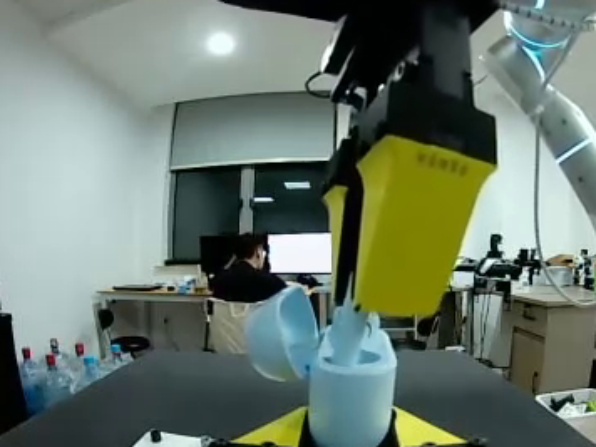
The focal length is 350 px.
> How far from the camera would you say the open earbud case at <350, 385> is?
I'd say 8.1 cm.
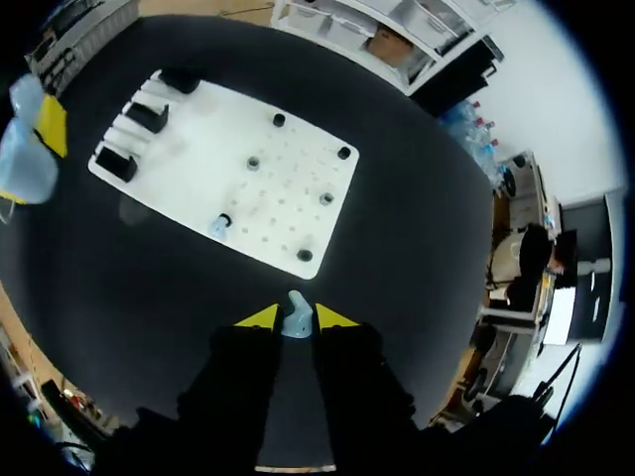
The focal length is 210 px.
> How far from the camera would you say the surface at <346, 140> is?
I'd say 23.3 cm.
